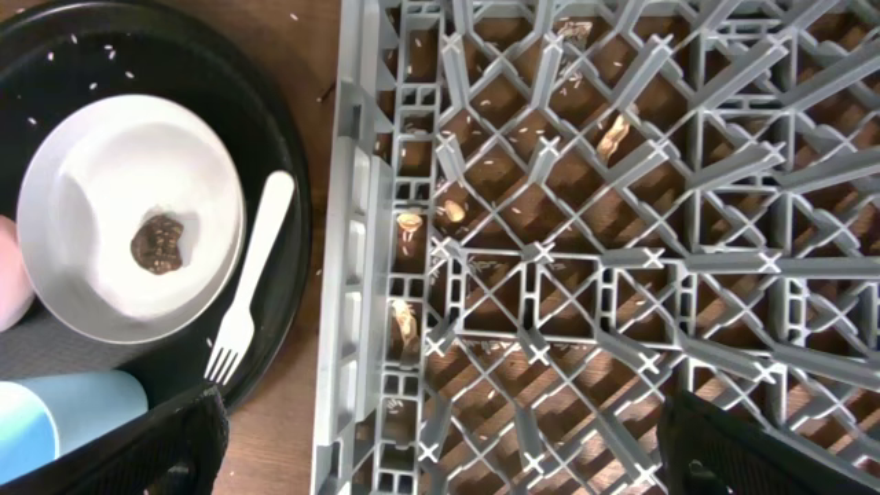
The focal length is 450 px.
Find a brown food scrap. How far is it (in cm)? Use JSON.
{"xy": [154, 242], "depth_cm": 33.5}
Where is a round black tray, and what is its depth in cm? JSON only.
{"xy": [175, 62], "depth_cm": 35.5}
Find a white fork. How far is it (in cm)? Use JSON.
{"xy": [237, 325], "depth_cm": 32.9}
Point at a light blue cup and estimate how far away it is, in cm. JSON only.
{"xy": [62, 410], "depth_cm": 26.8}
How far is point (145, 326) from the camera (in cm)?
33.8
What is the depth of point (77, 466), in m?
0.060
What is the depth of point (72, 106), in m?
0.364
